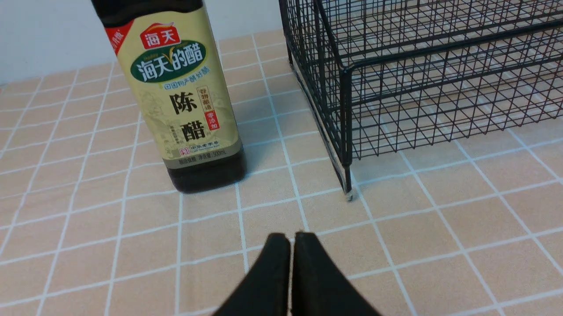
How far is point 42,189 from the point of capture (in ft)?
1.22

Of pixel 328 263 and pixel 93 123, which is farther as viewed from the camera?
pixel 93 123

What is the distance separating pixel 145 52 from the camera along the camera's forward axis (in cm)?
25.2

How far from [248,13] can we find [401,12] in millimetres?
207

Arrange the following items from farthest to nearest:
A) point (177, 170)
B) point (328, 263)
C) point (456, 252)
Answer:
point (177, 170) → point (456, 252) → point (328, 263)

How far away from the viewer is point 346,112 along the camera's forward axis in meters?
0.26

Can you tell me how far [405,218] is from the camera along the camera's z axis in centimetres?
29.5

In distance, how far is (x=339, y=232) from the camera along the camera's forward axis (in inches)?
11.52

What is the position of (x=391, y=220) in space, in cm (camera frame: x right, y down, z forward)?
(8.0, 4.3, 29.5)

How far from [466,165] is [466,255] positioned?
0.294 ft

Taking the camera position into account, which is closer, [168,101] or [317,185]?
[168,101]

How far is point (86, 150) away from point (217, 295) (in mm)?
237

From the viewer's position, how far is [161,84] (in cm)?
26.8

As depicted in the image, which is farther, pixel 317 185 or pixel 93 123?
pixel 93 123

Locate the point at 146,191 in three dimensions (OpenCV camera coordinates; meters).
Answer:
(-0.121, 0.025, 0.352)

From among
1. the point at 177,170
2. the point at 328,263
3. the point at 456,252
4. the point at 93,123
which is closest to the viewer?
the point at 328,263

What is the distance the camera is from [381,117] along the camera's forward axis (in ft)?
1.26

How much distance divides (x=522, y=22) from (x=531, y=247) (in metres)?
0.34

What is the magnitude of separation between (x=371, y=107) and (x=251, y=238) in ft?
0.62

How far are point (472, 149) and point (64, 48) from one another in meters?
0.51

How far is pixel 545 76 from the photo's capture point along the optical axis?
40.3 centimetres

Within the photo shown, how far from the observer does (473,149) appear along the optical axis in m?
0.34

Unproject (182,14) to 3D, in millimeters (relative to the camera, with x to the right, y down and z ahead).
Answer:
(-62, -91, 243)
